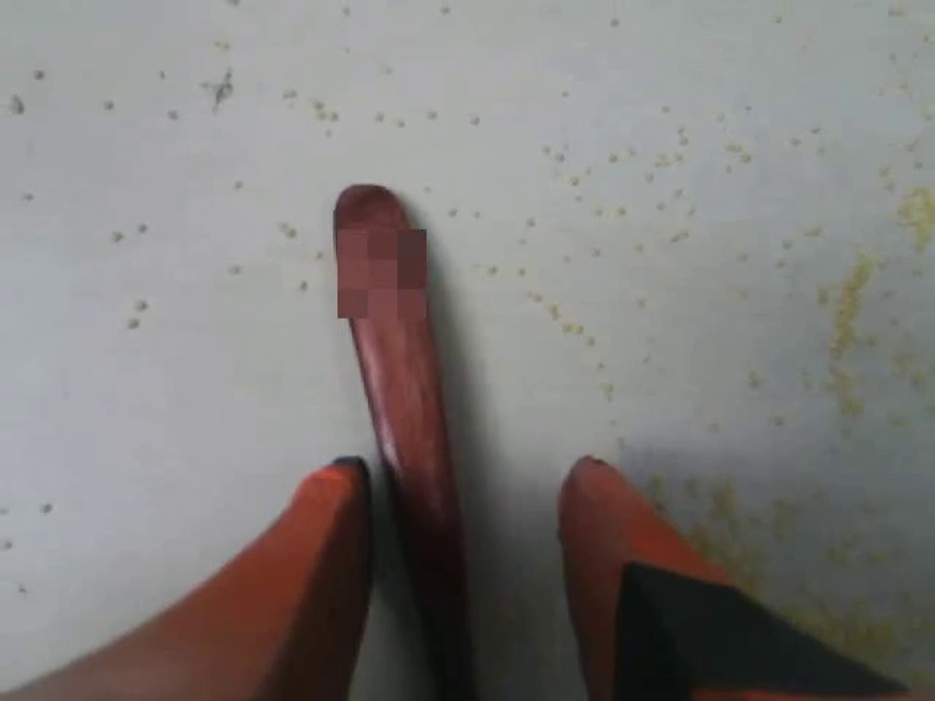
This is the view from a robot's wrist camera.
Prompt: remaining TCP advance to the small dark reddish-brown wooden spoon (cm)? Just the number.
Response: 0.9

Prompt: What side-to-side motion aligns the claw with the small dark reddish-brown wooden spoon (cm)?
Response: 1.3 to the left

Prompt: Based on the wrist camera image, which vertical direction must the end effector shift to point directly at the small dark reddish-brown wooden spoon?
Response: up

